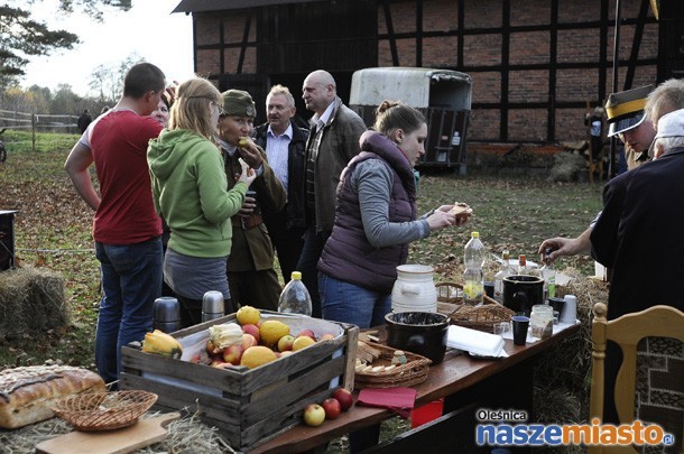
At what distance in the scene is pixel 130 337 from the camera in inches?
156

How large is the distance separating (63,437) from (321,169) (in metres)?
2.99

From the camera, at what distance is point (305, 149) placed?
16.5ft

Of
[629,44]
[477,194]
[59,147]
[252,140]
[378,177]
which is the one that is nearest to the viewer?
[378,177]

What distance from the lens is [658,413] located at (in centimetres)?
236

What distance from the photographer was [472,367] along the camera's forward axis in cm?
282

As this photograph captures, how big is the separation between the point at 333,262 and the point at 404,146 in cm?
63

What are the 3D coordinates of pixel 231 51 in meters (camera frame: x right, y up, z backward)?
(-3.57, 5.68, -24.36)

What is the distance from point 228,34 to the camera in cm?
2438

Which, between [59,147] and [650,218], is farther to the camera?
[59,147]

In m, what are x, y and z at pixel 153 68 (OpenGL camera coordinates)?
(-0.99, 0.83, -3.95)

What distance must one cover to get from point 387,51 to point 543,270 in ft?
59.8

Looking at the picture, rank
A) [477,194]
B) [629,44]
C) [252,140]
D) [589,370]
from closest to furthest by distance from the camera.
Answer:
[589,370] < [252,140] < [477,194] < [629,44]

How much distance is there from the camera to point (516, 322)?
3100mm

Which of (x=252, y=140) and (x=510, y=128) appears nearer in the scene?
(x=252, y=140)

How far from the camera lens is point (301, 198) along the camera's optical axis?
4.95 metres

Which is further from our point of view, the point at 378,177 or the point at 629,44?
the point at 629,44

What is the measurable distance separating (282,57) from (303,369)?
21.7 m

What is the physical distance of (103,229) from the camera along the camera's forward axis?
3.96 meters

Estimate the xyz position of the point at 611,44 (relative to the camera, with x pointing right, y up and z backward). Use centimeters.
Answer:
(641, 434, -1792)

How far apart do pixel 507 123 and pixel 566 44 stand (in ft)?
7.92

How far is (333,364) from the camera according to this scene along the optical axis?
2340 millimetres

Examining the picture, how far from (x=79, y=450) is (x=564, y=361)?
9.29 feet
